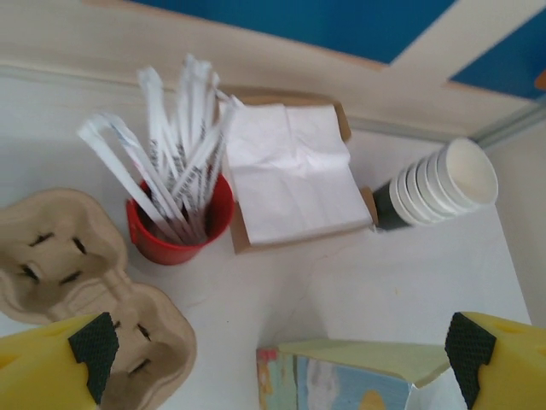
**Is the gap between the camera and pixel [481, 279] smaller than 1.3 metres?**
Yes

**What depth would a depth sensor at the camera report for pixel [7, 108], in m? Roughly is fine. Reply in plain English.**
Looks like 0.39 metres.

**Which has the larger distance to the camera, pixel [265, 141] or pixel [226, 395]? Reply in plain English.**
The farther one is pixel [265, 141].

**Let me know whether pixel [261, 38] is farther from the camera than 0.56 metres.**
No

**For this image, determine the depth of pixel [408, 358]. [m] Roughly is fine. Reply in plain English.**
Its depth is about 0.25 metres.

